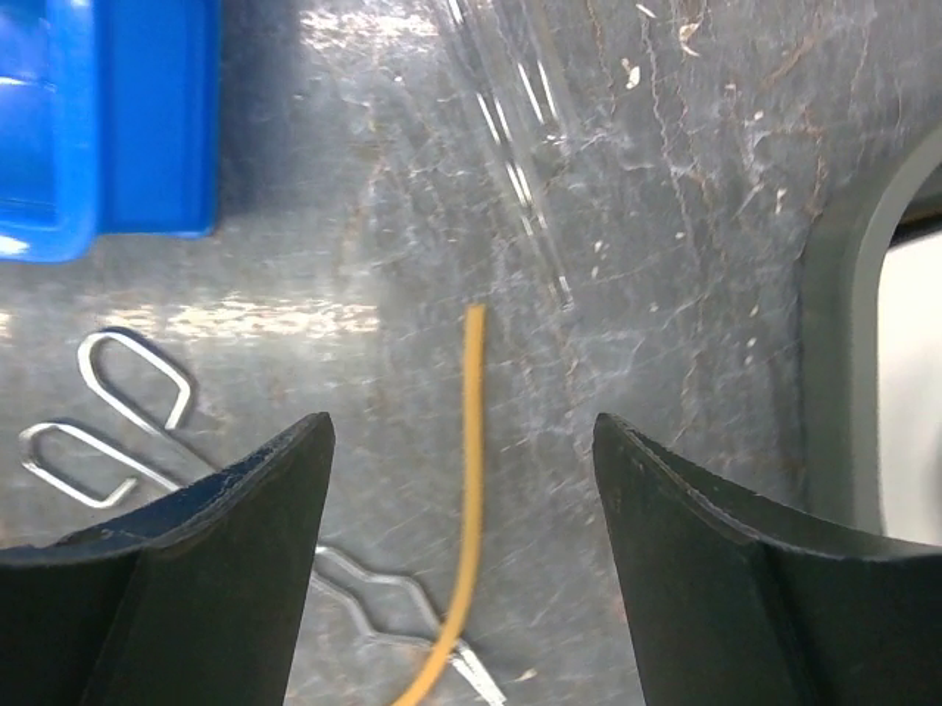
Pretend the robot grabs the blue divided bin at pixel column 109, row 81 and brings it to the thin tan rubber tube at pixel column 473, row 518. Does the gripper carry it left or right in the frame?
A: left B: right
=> B
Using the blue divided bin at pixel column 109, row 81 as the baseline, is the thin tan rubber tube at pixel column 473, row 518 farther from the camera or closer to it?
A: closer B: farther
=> B
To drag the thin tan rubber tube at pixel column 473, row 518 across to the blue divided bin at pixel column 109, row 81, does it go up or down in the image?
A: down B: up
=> B
